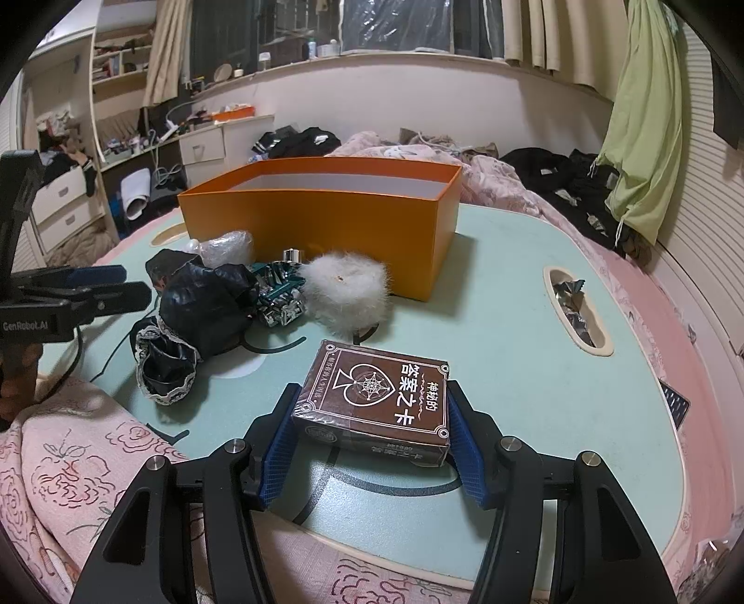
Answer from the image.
<question>On screen, is the white fluffy pompom positioned down or up compared with the box at x=362, y=399?</question>
<answer>up</answer>
<question>Depth relative to the camera, the white fluffy pompom vs the box at x=362, y=399: closer or farther?</question>
<answer>farther</answer>
<question>If the gripper fingers can only open to 3 cm, is the box at x=362, y=399 too wide to fit between them? Yes or no?</question>
<answer>yes</answer>
<question>In this gripper camera view, is the white fluffy pompom narrow enough to fit between fingers that open to 2 cm? Yes or no?</question>
<answer>no</answer>
